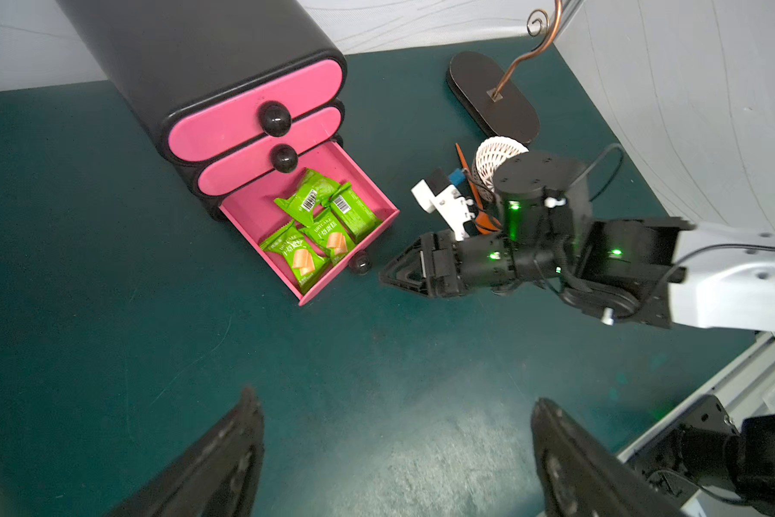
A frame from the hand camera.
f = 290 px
What's the left-right separation from the fingertips to the btm drawer at column 257, row 210? Write numbers in words.
left: seven inches
Along the gripper's axis, how far is the btm drawer at column 257, row 210 ahead of the jaws? Write numbers in words.
twelve inches
